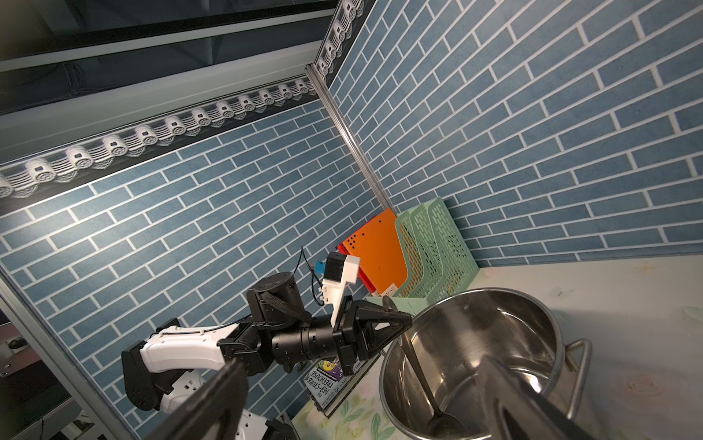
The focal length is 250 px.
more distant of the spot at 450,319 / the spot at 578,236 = the spot at 578,236
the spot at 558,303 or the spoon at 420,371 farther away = the spot at 558,303
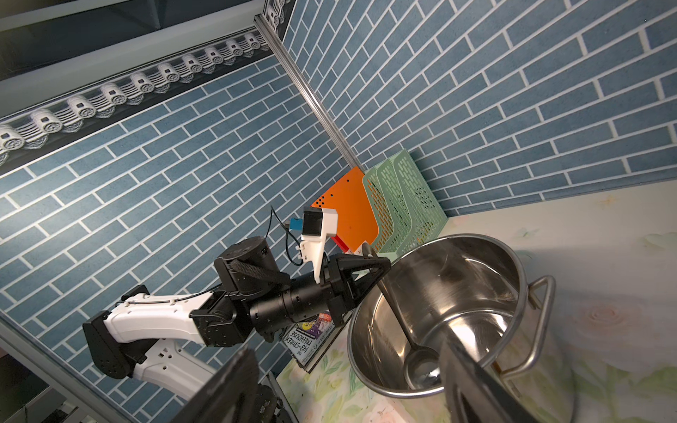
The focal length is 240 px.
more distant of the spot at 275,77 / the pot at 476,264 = the spot at 275,77
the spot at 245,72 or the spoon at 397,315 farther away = the spot at 245,72
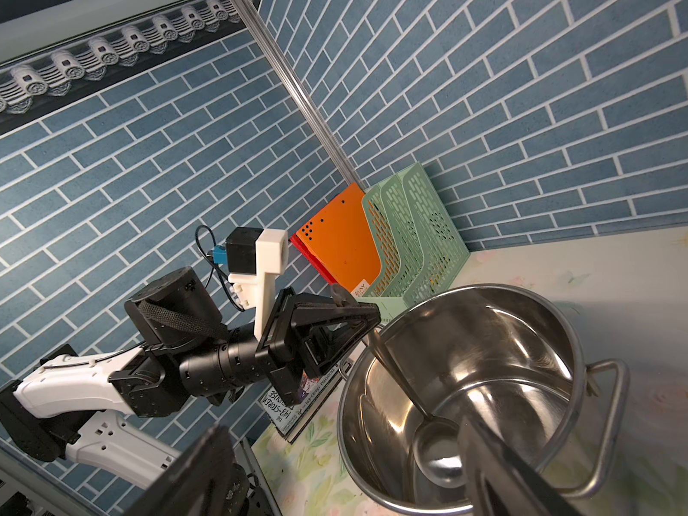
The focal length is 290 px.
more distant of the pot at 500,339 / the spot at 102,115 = the spot at 102,115
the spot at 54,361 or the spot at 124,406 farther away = the spot at 54,361
